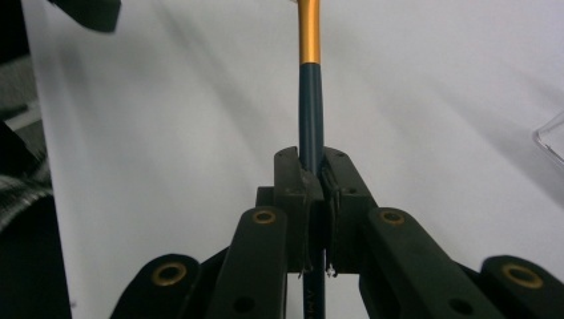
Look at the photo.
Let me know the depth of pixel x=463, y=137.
200 mm

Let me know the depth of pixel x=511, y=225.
171 mm

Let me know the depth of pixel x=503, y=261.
58 mm

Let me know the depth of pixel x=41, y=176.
296 mm

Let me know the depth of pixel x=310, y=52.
96 mm

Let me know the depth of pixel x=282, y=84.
234 mm

